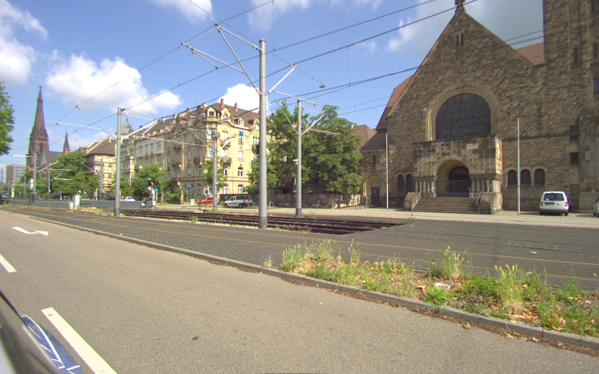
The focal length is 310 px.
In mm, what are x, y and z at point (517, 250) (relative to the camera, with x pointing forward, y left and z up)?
(7258, -5188, -1459)

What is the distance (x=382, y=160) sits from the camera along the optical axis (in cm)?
3838

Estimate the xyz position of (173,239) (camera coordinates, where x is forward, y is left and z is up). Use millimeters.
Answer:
(9261, 3610, -1557)

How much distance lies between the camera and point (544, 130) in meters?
28.1

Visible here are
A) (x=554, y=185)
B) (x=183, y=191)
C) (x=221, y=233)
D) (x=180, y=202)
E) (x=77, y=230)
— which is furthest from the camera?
(x=183, y=191)

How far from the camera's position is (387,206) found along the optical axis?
31625 millimetres

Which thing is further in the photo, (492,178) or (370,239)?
(492,178)

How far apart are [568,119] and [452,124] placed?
31.3 feet

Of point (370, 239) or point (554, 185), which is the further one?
point (554, 185)

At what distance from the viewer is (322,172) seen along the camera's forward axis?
116ft

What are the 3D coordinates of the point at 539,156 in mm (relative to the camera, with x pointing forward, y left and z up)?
(28329, -22232, 2603)

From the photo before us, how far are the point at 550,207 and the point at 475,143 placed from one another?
7.73 meters

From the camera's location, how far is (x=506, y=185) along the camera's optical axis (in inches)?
1178

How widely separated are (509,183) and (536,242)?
85.2 feet

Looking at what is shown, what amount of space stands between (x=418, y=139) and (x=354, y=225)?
2476 centimetres

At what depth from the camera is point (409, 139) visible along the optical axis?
36204 mm

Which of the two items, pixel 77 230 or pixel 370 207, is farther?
pixel 370 207

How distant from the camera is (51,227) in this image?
14.5 metres

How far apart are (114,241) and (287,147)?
32.7 metres

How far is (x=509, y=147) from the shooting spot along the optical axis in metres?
29.8

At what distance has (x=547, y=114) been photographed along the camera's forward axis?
2797cm

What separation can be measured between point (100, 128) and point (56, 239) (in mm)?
13377

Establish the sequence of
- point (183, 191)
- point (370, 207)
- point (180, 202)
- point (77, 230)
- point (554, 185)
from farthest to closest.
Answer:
point (183, 191), point (180, 202), point (370, 207), point (554, 185), point (77, 230)
